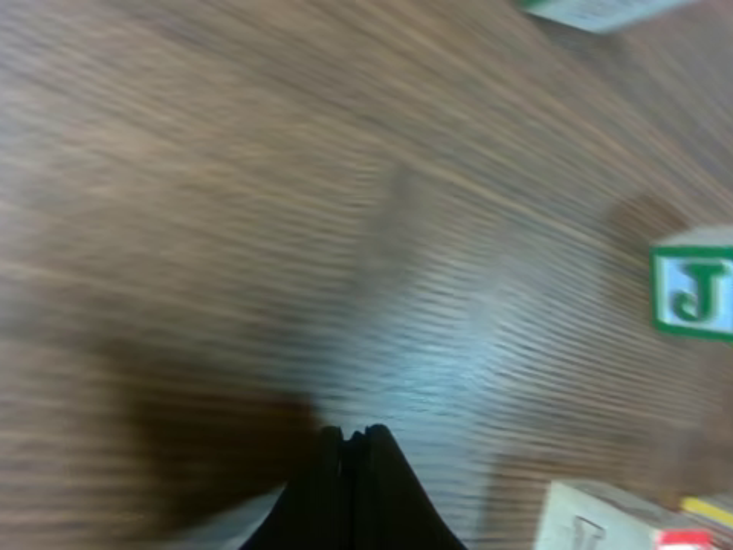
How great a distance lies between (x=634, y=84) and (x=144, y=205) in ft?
0.477

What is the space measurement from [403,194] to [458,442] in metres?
0.062

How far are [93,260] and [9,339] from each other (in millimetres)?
16

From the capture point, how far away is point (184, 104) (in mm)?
81

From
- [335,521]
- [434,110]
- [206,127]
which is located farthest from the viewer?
[434,110]

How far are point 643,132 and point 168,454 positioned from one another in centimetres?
15.9

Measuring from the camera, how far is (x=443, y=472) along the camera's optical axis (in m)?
0.119

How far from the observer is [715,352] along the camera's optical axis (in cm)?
19.4

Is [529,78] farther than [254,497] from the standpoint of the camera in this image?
Yes

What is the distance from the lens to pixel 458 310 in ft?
0.387

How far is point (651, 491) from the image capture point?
174 mm

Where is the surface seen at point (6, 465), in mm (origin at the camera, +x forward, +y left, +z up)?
(71, 53, -28)

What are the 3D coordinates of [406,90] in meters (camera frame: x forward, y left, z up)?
(0.105, -0.009, 0.039)

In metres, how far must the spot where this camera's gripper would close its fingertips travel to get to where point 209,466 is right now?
0.026

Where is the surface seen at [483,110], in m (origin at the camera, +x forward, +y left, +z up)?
(0.118, -0.028, 0.039)

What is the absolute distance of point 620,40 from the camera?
0.146 meters

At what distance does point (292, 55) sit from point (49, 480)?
0.267 feet

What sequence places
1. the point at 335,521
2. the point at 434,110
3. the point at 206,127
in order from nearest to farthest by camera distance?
1. the point at 335,521
2. the point at 206,127
3. the point at 434,110

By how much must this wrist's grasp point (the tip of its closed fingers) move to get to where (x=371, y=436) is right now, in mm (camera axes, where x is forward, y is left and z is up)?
(-8, -4, 6)

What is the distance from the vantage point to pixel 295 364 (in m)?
0.095

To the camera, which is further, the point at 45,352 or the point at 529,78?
the point at 529,78

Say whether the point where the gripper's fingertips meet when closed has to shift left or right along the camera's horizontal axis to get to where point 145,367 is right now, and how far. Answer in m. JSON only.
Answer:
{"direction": "left", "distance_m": 0.034}

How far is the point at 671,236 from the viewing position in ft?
0.555

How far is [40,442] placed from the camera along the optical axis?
73mm

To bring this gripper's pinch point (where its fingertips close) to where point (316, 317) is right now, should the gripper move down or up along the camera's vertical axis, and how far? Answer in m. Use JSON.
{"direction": "up", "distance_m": 0.026}

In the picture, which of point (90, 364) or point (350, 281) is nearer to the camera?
point (90, 364)
